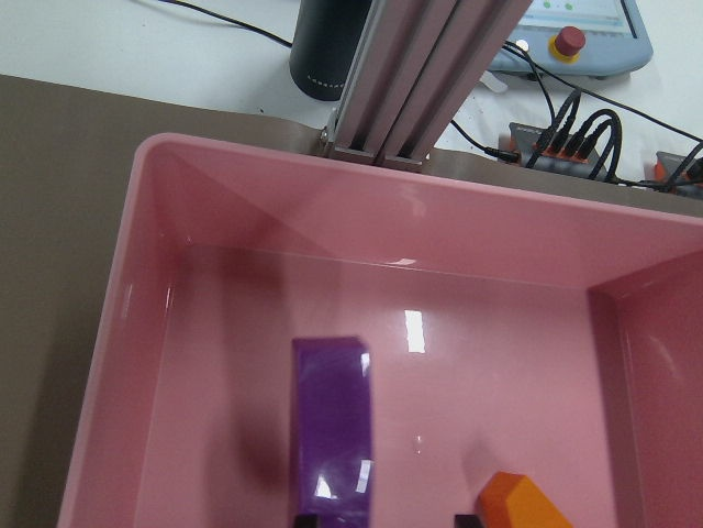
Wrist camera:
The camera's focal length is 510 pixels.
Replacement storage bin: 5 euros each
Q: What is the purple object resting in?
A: The purple object is resting in a pink bin.
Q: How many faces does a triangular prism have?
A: Five faces
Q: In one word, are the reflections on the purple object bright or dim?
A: Bright
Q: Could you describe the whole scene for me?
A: A camera looks down into a shiny pink bin holding a long purple object and an orange one. Behind the bin stands a metal post, with a dark cylinder, black cables and a device with a red button on a white surface. The tips of a dark gripper are just visible at the bottom edge.
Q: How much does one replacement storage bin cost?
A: 5 euros
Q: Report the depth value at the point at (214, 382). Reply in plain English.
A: Relative to the camera, the point at (214, 382) sits at a depth of 28.7 cm.
